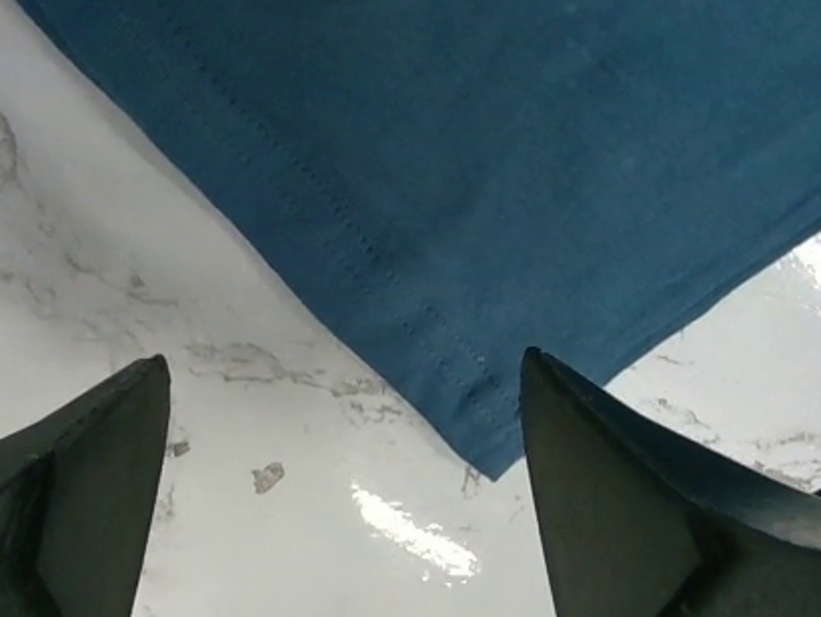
gripper pushed 3 cm where it points... still short of the teal cloth at (523, 67)?
Options: No | Yes
Yes
Give the lateral move that would center the gripper on the teal cloth at (523, 67).
Options: 3.4 cm right | 3.4 cm left
3.4 cm right
